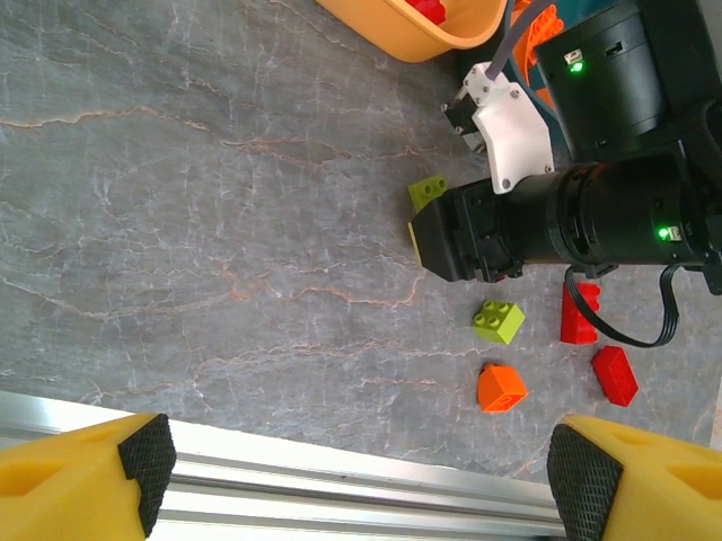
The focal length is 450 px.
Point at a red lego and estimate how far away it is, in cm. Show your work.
Position in the image: (610, 365)
Edge pixels: (603, 347), (628, 404)
Size in the image = sqrt((628 - 603)^2 + (404 - 347)^2) = 62 px
Physical size ≈ 7.2 cm
Distance from the camera = focal length * physical size / size in the image = 450 * 7.2 / 62 = 52.3 cm
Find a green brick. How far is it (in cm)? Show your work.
Position in the image: (500, 320)
Edge pixels: (488, 339), (507, 303)
Size in the image = sqrt((507 - 488)^2 + (339 - 303)^2) = 41 px
Physical size ≈ 3.6 cm
Distance from the camera = focal length * physical size / size in the image = 450 * 3.6 / 41 = 39.5 cm
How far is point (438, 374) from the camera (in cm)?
38.2
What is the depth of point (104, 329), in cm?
25.4
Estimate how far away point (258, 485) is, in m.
0.304
